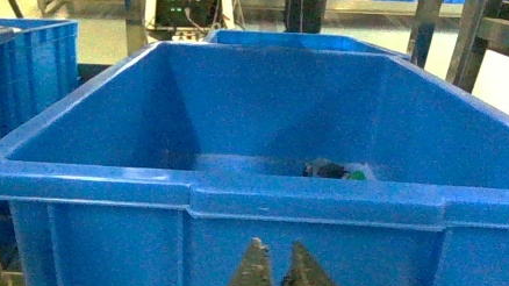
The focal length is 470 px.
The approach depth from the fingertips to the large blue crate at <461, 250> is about 102 mm.
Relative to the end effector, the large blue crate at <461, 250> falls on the right.
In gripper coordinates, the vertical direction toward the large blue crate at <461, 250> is down.
